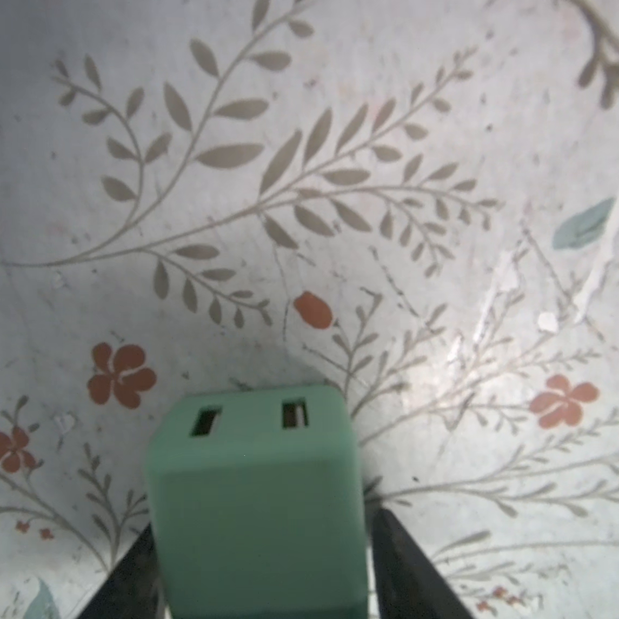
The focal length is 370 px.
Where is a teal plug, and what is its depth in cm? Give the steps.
Pixel: (254, 460)
Endpoints: (153, 532), (363, 514)
Apparent size = sqrt((363 - 153)^2 + (532 - 514)^2) = 211 px
True size: about 4.0 cm
Distance from the camera = focal length * true size / apparent size = 370 * 4.0 / 211 = 7.0 cm
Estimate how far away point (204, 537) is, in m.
0.069
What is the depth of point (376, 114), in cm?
7.1
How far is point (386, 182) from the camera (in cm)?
7.4
